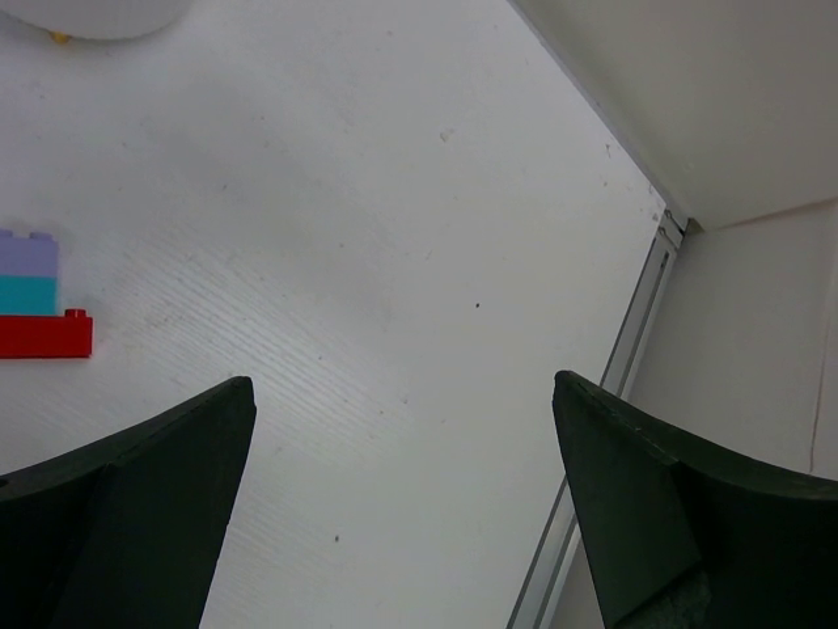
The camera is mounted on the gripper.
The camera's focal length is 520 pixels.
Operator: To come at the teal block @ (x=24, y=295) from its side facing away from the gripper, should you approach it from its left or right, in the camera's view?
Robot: left
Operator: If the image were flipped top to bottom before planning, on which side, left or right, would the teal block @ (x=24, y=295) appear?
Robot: left
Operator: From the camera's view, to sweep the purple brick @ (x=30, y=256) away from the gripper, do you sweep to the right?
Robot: no
